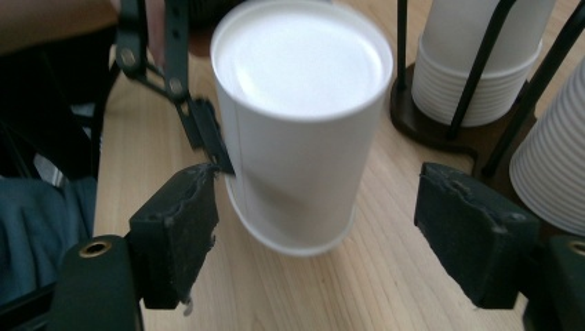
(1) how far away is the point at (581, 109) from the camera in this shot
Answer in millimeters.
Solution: 138
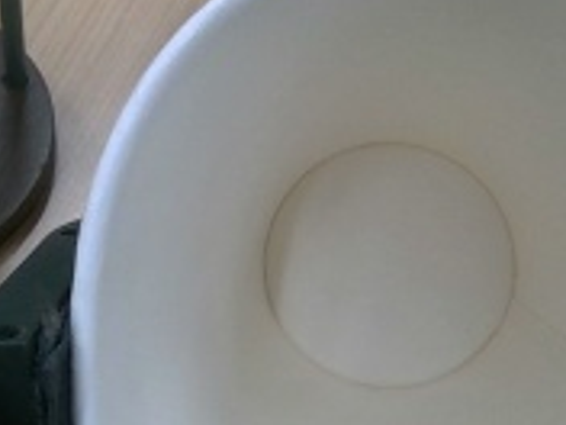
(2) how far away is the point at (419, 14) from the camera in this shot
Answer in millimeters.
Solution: 83
